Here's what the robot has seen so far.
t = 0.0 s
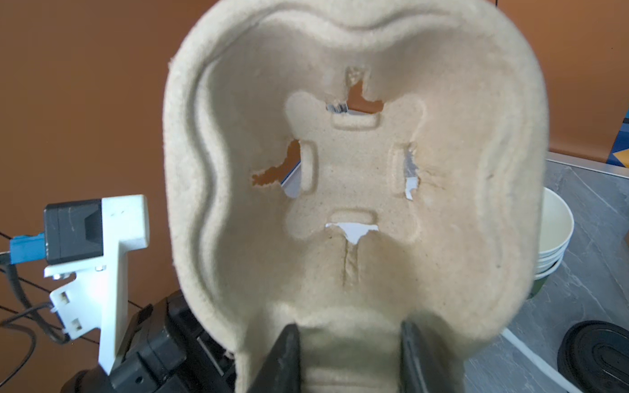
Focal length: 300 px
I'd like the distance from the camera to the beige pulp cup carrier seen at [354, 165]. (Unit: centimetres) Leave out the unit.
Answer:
12.4
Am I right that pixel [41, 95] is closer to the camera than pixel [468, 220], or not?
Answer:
No.
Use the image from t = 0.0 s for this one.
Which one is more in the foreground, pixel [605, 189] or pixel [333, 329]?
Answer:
pixel [333, 329]
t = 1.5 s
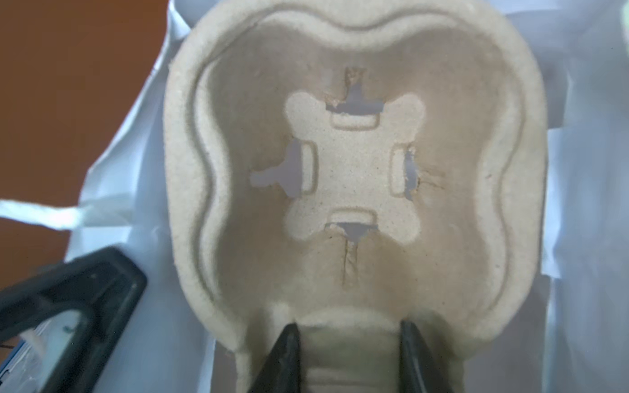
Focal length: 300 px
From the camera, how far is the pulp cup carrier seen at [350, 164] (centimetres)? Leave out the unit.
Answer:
12.5
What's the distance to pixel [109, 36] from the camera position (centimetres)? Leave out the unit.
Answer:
46.8
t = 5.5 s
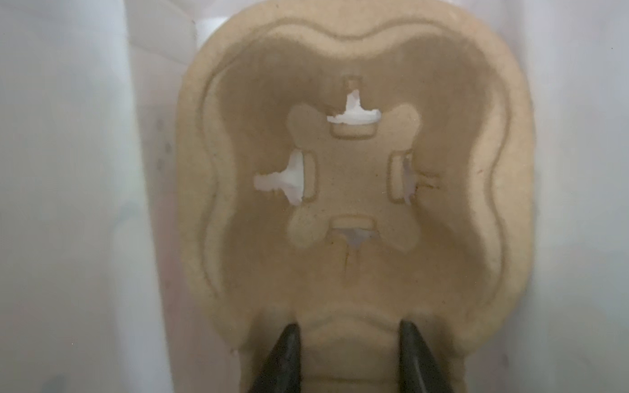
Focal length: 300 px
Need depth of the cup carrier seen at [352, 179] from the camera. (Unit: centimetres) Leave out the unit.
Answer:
12.5
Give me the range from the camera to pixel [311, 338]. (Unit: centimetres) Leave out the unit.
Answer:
9.3
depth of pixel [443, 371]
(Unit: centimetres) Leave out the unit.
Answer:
8.7
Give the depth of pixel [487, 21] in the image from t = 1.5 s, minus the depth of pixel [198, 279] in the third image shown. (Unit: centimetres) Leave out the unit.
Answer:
-2.4
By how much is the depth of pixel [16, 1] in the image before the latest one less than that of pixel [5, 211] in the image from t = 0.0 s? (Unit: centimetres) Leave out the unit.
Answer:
8.1
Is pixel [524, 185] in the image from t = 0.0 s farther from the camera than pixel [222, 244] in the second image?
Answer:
No.
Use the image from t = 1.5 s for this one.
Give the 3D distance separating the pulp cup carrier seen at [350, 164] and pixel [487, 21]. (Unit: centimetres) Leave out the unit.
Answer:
6.8
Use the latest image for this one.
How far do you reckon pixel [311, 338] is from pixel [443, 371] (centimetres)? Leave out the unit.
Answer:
3.9
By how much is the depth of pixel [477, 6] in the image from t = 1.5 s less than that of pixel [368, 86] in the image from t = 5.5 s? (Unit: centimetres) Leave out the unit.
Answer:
2.5
